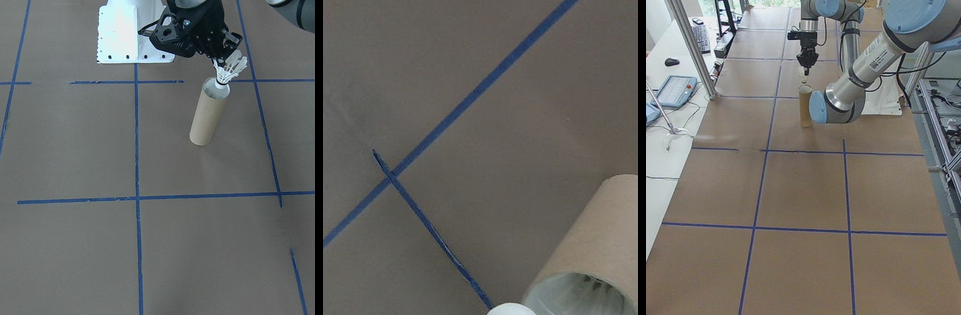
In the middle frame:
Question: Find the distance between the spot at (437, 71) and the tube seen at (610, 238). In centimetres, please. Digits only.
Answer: 29.3

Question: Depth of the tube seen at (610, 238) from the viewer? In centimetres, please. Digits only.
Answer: 25.1

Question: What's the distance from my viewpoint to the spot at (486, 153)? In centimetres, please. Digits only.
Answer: 47.2

